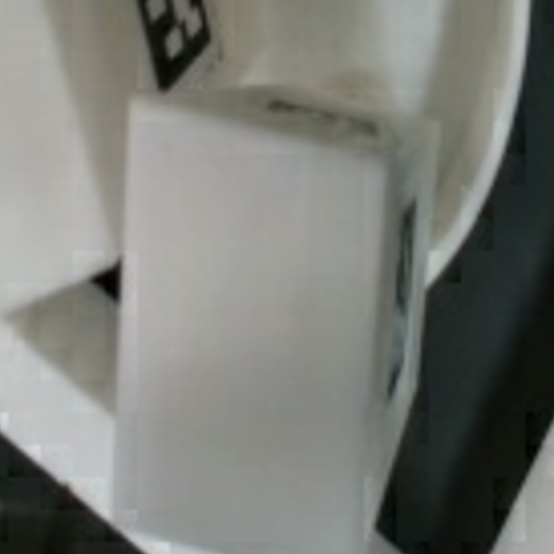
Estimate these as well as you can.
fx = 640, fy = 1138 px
pixel x=58, y=204 vs pixel x=410, y=515 farther: pixel x=410, y=515
straight-line distance pixel x=374, y=499 to pixel x=410, y=515 (centimetres): 12.6
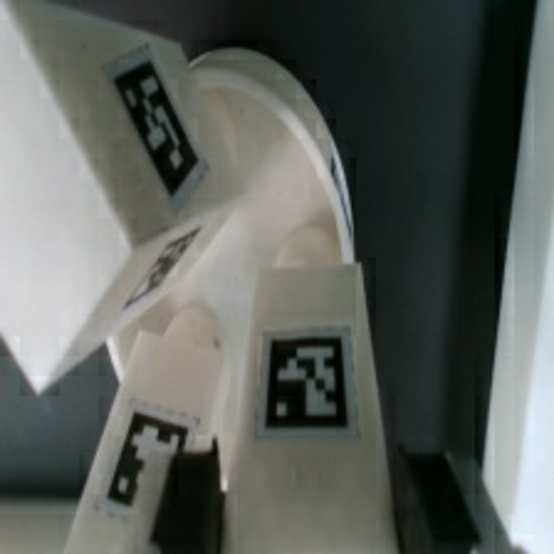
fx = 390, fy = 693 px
pixel x=45, y=513 vs pixel x=495, y=228 farther: pixel x=45, y=513
straight-line distance pixel x=377, y=110 to pixel x=495, y=228 (centimetres): 5.5
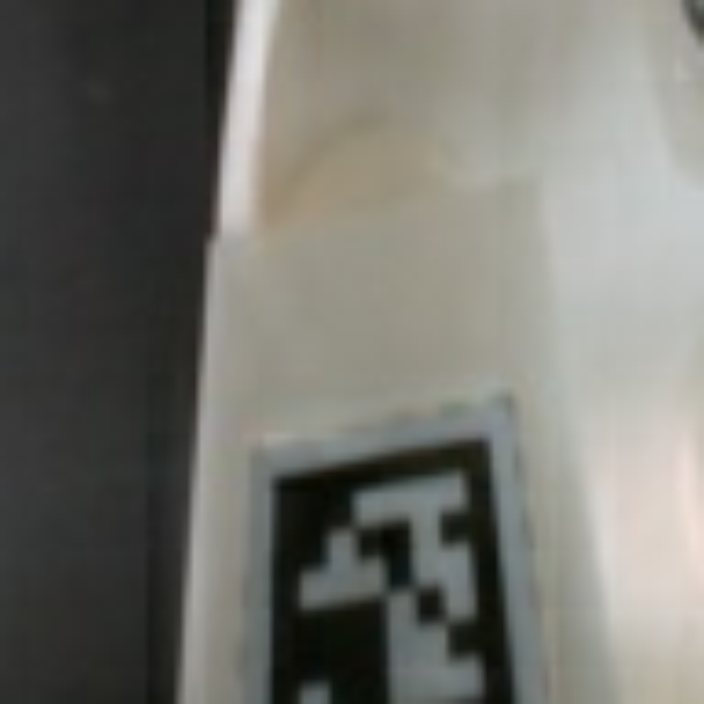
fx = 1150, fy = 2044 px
pixel x=495, y=113 vs pixel x=187, y=231 farther: pixel x=187, y=231
straight-line distance pixel x=612, y=385 to pixel x=333, y=11 (centimetres): 3.9
